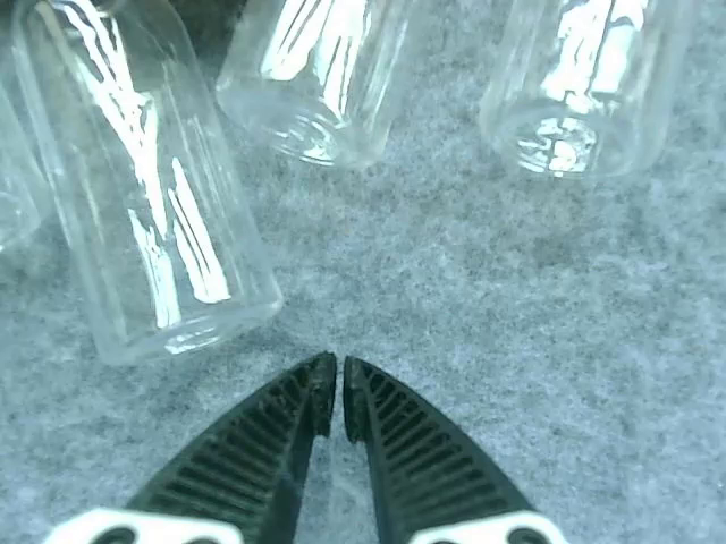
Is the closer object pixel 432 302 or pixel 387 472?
pixel 387 472

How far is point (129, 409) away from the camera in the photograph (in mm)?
137

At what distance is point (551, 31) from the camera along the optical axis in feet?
0.482

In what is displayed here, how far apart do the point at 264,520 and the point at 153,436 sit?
0.070 m

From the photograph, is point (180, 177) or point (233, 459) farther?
point (180, 177)

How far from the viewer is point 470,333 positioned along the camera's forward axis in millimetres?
136

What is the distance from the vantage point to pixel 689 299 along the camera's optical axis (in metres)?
0.135

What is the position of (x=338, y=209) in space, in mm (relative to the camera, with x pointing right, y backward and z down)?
(-10, -142, -18)

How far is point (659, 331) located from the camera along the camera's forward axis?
13.4 cm

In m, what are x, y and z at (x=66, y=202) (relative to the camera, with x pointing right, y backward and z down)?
(-0.088, -0.146, -0.020)

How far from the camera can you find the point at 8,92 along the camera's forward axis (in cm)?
15.2

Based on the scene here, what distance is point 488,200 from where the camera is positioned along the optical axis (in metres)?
0.141

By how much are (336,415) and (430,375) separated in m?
0.027

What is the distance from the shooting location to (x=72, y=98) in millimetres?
149

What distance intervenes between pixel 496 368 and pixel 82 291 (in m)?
0.115

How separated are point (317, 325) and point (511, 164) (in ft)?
0.228

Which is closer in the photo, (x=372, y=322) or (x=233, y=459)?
(x=233, y=459)

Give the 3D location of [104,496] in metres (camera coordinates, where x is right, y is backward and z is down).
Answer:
(-0.071, -0.134, 0.059)

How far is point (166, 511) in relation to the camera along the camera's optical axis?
8.0cm

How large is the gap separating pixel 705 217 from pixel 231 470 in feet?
0.435

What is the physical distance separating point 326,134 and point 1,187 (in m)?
0.095
